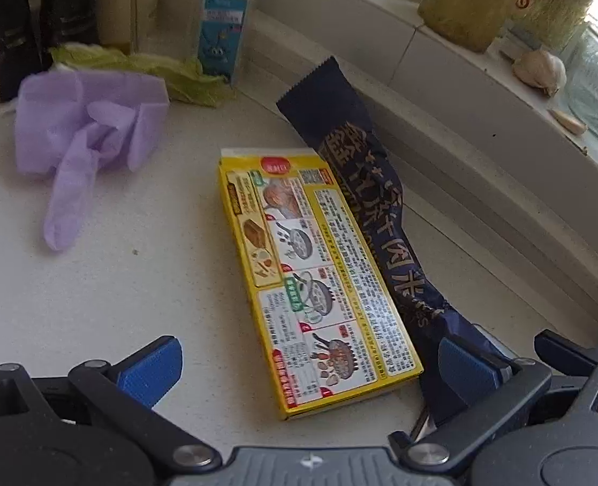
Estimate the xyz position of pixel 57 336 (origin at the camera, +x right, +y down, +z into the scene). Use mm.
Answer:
(-107, 41, 151)

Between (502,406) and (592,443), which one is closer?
(592,443)

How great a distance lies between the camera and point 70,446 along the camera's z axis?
0.055 m

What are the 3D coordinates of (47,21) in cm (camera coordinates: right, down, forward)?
(-16.0, -14.1, 18.9)

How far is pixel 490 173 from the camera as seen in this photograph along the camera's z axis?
245mm

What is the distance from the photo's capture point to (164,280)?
0.589 feet

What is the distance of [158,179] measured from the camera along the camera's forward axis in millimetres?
209

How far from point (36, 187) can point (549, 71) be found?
0.323 m

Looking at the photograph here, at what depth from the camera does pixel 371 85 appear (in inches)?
10.05

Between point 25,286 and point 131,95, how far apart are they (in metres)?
0.113

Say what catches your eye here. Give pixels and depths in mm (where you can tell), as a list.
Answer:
- dark blue wrapper (367, 182)
- yellow box (313, 279)
- purple glove (89, 134): 185 mm

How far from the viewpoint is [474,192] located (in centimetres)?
25.5

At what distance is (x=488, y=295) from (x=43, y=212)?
0.275 metres

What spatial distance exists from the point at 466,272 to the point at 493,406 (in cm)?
19.8

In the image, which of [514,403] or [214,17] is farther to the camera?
[214,17]

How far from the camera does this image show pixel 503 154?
23.8 cm

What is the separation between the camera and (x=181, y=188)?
210 millimetres
